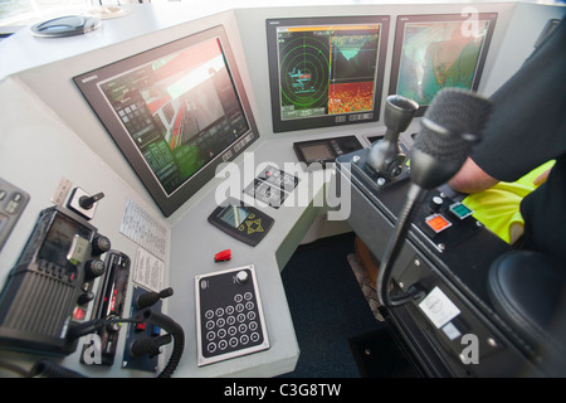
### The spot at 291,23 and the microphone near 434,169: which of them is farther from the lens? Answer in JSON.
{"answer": "spot at 291,23"}

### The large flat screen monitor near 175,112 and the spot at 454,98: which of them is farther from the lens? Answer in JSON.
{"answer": "large flat screen monitor near 175,112"}

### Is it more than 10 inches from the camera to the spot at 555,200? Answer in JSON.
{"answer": true}

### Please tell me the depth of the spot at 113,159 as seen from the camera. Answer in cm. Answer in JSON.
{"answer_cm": 62.1}

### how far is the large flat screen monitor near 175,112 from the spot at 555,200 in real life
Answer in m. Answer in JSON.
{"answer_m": 0.738}

